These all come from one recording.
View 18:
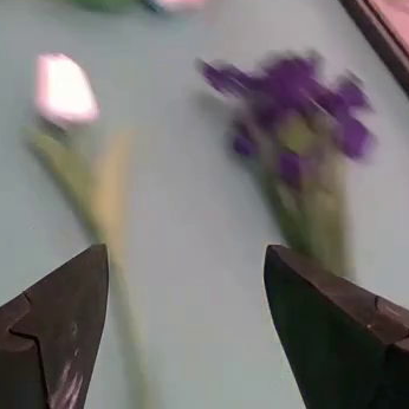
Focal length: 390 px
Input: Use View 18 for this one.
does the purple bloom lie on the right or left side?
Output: right
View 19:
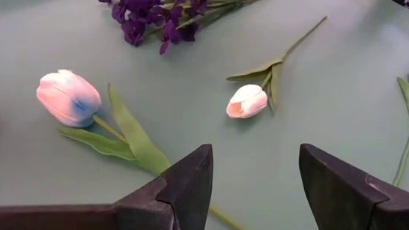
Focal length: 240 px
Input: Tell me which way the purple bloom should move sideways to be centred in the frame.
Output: right
